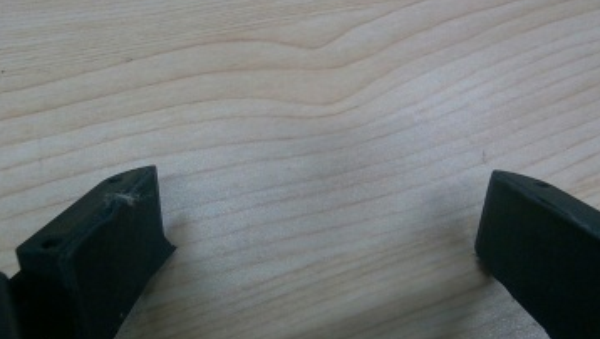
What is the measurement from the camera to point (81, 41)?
0.430 ft

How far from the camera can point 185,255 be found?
97mm

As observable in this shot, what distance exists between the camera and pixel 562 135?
0.120m

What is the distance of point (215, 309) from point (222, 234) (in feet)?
0.065

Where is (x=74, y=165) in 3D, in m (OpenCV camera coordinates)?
(-0.069, -0.001, 0.108)

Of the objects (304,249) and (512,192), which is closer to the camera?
(512,192)

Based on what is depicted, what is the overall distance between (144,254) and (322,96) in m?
0.075

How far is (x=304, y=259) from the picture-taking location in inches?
3.87

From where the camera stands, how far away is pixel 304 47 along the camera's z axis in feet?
0.437

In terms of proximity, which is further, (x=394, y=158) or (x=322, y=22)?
(x=322, y=22)

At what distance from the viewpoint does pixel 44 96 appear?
0.119 m

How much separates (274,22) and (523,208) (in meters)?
0.107

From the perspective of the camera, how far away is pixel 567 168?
0.114 m

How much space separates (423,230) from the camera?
103mm

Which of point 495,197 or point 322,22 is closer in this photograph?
point 495,197

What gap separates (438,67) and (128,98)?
0.354ft

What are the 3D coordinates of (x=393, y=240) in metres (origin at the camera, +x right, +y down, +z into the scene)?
(0.026, 0.020, 0.102)

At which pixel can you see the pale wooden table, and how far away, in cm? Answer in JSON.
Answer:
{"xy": [284, 74], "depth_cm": 12.7}
